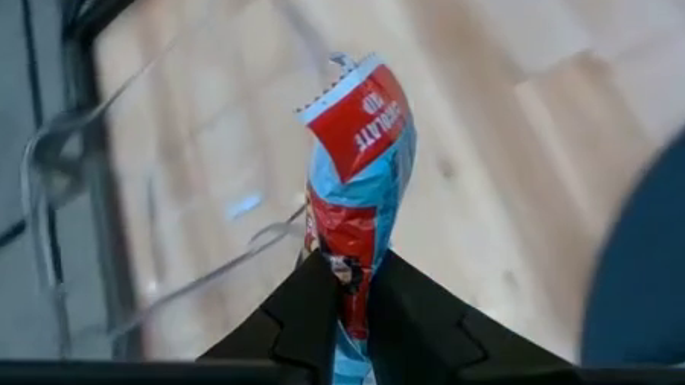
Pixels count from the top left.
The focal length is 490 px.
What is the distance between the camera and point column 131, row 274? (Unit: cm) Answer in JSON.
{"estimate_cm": 44.1}
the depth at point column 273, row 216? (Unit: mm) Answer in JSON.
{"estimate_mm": 373}
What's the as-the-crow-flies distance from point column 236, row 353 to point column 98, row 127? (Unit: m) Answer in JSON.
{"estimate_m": 0.502}
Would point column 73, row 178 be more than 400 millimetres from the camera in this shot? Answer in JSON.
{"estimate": true}
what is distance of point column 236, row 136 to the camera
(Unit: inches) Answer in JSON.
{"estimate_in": 15.9}
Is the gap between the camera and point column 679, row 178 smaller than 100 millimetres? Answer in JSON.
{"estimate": false}
